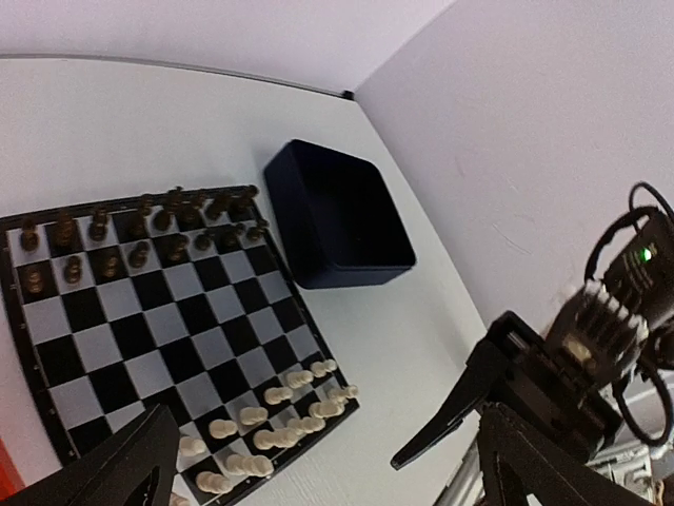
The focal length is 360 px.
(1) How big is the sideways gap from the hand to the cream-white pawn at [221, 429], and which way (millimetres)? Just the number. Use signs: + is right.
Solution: -83
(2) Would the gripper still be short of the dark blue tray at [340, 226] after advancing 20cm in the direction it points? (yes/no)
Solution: Yes
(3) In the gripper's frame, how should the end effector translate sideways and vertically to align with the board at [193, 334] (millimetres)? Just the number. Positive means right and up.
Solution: -114, -101
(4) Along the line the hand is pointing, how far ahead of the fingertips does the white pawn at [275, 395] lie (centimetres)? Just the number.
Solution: 15
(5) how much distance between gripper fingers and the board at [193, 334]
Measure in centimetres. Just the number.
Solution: 22
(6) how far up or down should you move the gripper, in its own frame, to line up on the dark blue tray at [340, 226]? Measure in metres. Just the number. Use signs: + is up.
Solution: -0.11
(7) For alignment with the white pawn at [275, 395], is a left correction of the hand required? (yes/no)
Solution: Yes
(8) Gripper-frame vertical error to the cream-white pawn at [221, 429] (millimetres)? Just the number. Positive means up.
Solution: -147
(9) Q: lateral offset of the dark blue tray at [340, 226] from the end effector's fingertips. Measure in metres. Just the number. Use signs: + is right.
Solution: 0.02
